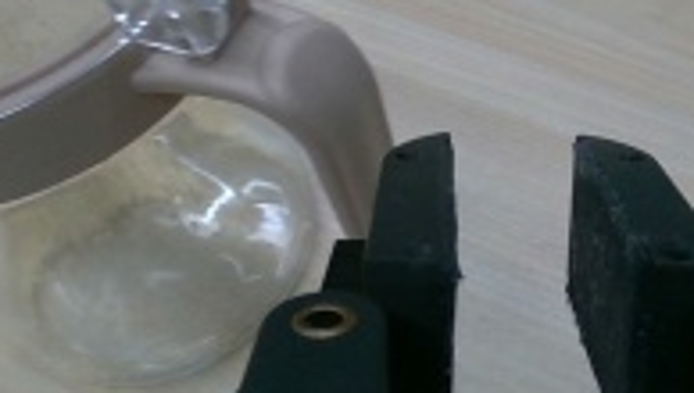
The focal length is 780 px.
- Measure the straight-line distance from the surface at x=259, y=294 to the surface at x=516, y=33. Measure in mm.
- 107 mm
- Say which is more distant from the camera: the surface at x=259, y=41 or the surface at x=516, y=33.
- The surface at x=516, y=33
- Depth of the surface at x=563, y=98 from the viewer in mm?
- 210 mm
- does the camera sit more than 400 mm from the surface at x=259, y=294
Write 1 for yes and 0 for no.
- 0
